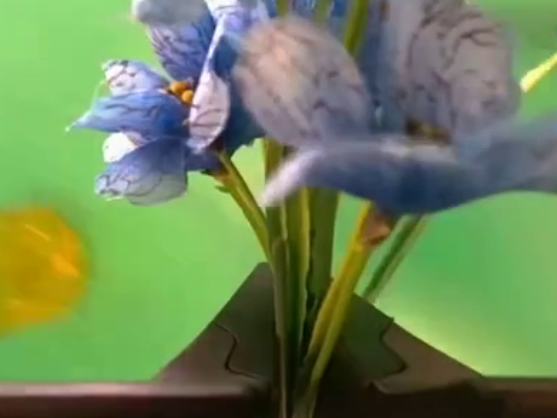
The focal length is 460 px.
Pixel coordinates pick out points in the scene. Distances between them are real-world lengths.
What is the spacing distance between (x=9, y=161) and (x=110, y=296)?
10.6 cm

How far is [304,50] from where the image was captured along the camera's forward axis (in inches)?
2.79

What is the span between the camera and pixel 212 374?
0.188 feet

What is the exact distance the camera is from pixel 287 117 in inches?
2.80

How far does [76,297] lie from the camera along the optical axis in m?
0.236

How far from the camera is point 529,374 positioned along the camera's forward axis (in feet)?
0.649

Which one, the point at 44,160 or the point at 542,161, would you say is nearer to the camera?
the point at 542,161

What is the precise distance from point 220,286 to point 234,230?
29 mm

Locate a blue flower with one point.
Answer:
(362, 89)

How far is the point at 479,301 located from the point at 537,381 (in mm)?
180

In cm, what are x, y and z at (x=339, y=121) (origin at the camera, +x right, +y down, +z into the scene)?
(0.9, -1.3, 7.2)

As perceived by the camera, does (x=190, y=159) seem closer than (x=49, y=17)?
Yes

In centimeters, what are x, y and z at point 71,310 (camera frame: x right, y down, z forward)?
(-11.8, 5.8, 25.6)

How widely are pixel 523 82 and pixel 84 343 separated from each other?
0.835 feet

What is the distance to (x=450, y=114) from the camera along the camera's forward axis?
2.88 inches

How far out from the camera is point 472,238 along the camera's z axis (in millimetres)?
204

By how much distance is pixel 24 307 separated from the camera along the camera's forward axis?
0.201 meters
